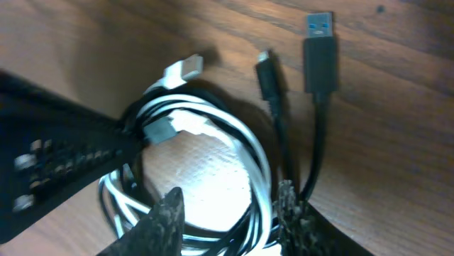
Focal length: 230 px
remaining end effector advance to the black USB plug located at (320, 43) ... 5.3 cm
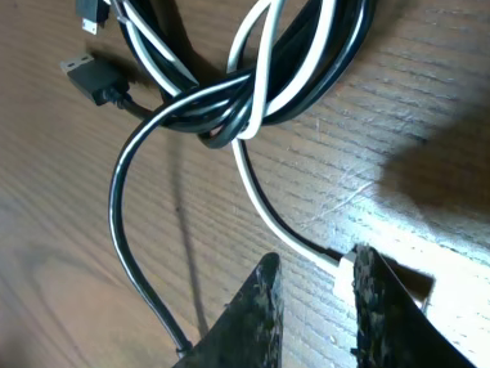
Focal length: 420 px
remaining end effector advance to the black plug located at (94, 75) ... 8.3 cm
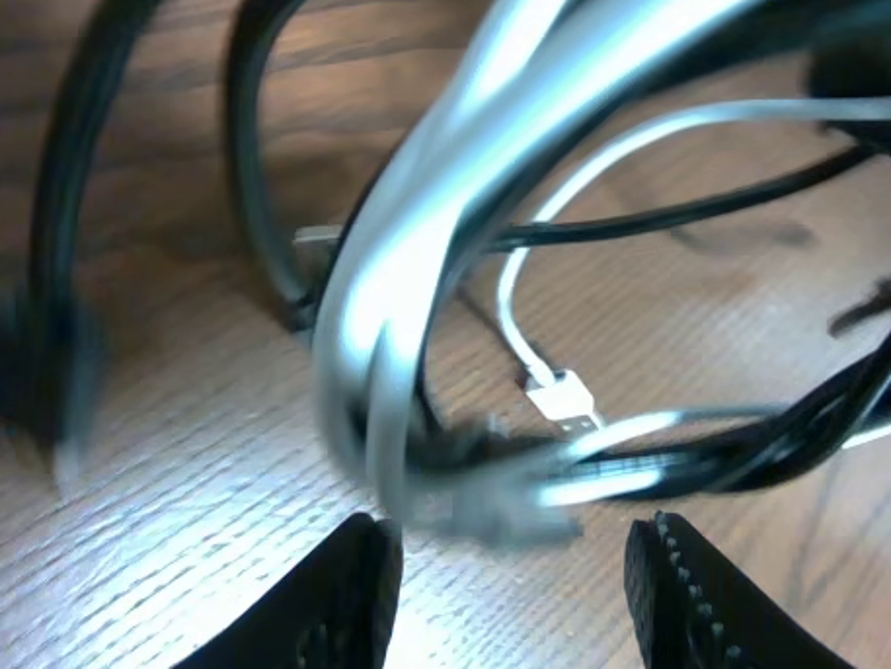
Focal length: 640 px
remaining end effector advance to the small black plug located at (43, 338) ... 3.1 cm
